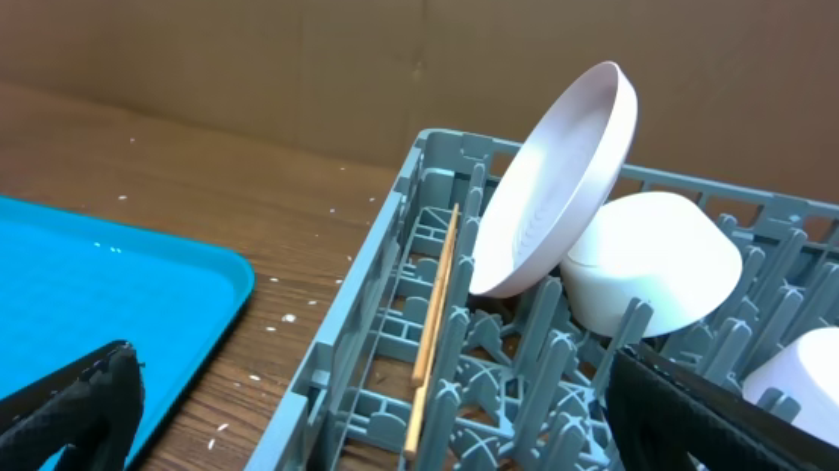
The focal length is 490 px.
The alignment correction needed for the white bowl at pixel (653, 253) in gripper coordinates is 0.176 m to the right and 0.091 m down.
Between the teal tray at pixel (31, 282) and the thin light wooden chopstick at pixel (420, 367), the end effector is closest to the thin light wooden chopstick.
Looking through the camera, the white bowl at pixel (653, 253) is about 0.311 m away.
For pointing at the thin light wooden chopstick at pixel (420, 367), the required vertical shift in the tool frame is down.
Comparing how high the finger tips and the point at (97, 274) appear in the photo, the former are lower.
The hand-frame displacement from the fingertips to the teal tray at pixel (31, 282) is 0.265 m to the left, 0.144 m down and 0.239 m forward.
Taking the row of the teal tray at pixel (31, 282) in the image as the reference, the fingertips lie below it.
